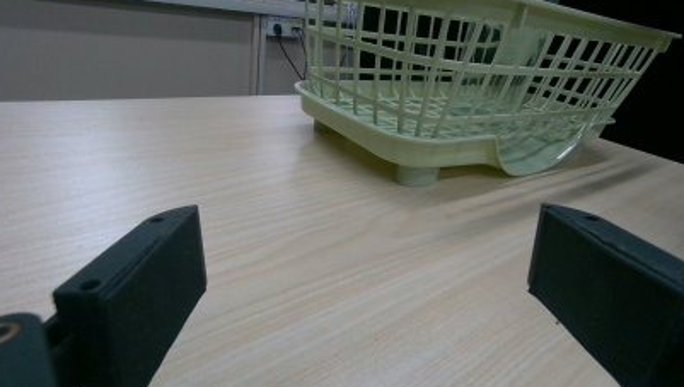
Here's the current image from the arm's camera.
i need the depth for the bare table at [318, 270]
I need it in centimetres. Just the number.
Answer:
22.1
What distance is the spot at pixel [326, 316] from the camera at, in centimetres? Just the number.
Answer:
18.9
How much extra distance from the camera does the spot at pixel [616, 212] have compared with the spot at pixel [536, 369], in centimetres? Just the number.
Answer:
18.0
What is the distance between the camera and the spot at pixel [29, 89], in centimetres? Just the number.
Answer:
117.4
